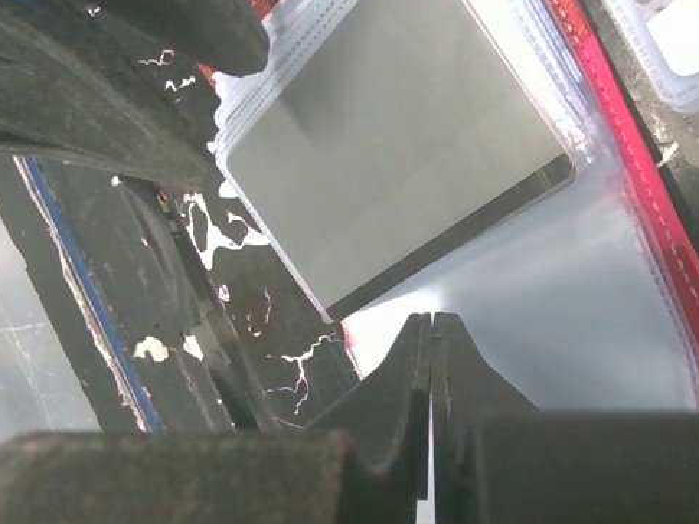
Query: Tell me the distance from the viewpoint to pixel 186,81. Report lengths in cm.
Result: 21.1 centimetres
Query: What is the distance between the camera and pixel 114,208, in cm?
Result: 27.6 centimetres
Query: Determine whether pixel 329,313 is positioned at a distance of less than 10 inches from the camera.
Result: yes
